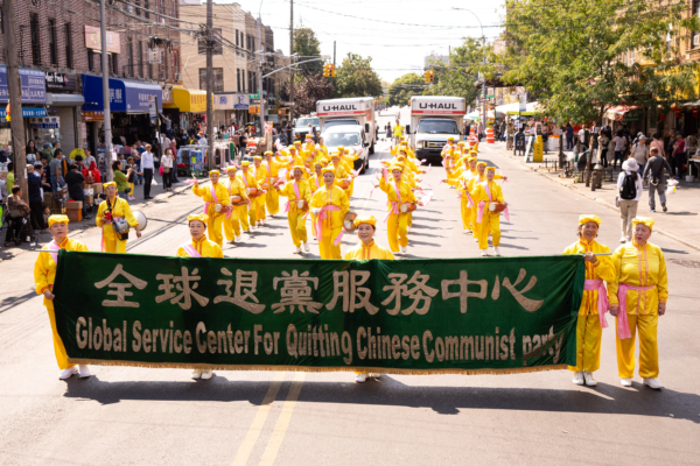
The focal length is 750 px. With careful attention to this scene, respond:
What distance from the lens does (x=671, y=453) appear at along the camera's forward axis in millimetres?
5758

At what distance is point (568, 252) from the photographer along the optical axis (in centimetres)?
742

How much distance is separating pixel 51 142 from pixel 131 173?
3.89m

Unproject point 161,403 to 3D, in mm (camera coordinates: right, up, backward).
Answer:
(-1739, -1577, -6930)

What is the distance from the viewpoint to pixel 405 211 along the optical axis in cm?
1356

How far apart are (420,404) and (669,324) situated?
422cm

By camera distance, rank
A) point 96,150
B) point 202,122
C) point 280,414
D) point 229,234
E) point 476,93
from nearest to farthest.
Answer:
point 280,414
point 229,234
point 96,150
point 202,122
point 476,93

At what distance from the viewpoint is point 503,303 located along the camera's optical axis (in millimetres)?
7184

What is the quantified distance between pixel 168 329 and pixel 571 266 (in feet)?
13.0

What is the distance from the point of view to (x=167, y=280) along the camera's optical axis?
745cm

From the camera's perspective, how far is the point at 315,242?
15.8m

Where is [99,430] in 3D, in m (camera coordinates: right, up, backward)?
(-2.11, -1.67, -6.32)

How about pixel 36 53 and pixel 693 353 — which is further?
pixel 36 53

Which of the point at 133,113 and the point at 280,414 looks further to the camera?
the point at 133,113

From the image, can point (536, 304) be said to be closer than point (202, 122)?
Yes

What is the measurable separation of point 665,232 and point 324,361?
11.9 meters

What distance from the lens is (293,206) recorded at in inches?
565

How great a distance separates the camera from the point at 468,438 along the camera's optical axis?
20.0 ft

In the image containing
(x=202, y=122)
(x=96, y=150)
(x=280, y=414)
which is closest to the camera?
(x=280, y=414)

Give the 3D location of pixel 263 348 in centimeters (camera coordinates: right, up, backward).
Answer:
(-85, -114, -736)

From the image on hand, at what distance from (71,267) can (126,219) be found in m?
3.45

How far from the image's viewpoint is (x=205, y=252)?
25.8ft

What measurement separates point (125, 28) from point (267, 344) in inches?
1192
